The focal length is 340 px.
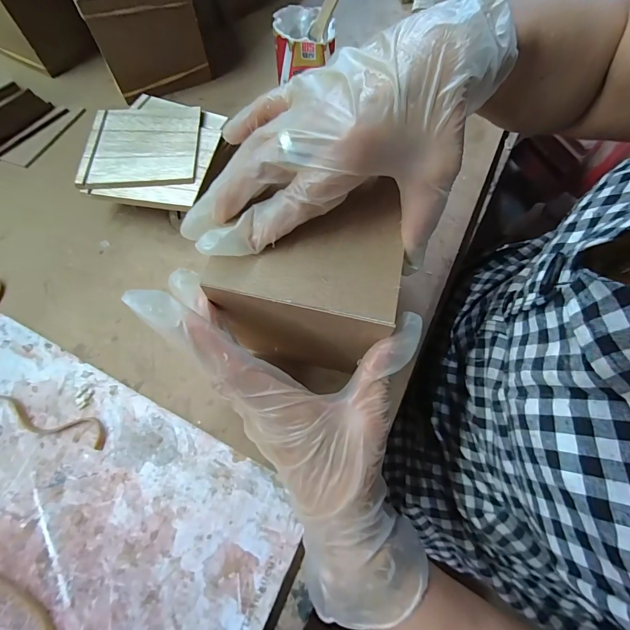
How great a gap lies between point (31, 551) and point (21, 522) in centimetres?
2.0

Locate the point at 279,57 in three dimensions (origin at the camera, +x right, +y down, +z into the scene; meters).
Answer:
(-0.039, -0.281, 0.353)

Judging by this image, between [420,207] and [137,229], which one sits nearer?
[420,207]

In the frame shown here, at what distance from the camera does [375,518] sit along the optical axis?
0.637 feet

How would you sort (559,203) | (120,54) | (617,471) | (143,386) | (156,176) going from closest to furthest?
1. (617,471)
2. (143,386)
3. (156,176)
4. (120,54)
5. (559,203)

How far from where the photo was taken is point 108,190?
310 millimetres

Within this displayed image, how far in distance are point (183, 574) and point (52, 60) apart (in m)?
0.569

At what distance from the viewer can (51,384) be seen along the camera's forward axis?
278 mm

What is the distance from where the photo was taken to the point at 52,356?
0.937ft

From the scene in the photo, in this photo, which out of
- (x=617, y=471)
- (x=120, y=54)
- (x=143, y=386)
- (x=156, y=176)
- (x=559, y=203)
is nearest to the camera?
(x=617, y=471)

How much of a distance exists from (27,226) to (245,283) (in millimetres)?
295

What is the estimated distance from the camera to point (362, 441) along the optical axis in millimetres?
188

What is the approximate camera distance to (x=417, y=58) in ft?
0.507

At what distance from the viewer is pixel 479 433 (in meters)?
0.300

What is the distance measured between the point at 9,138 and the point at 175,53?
0.680 feet

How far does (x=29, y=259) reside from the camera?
315 millimetres

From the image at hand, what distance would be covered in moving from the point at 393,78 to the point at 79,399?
1.008 ft

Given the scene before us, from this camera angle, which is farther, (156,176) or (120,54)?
(120,54)

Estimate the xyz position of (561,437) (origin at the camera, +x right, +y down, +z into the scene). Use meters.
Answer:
(0.118, 0.058, 0.169)

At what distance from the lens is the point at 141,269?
31.7 centimetres

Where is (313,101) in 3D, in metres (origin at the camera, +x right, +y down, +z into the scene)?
(-0.001, -0.107, 0.164)

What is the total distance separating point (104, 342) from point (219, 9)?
49.5 centimetres
